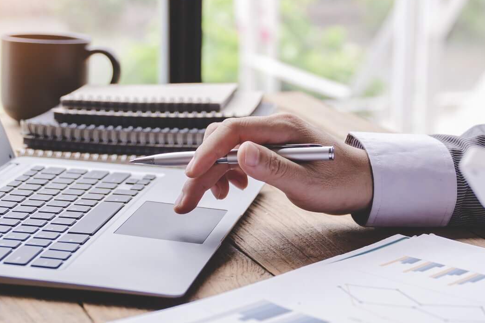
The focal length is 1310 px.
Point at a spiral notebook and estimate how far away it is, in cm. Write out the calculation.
Position in the image: (152, 97)
Endpoints: (61, 98), (232, 97)
Size in pixels = sqrt((232 - 61)^2 + (98 - 97)^2) = 171 px
Physical size ≈ 14.6 cm
Depth = focal length * physical size / size in pixels = 1310 * 14.6 / 171 = 111.8 cm
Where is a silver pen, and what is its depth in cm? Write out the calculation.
Position in the image: (231, 158)
Endpoints: (130, 160), (332, 151)
Size in pixels = sqrt((332 - 130)^2 + (160 - 151)^2) = 202 px
Physical size ≈ 13.6 cm
Depth = focal length * physical size / size in pixels = 1310 * 13.6 / 202 = 88.2 cm
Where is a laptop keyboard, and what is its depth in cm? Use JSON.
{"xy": [35, 218], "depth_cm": 86.3}
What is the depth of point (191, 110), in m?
1.106
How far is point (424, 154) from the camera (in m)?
0.927
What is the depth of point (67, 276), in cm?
77.8
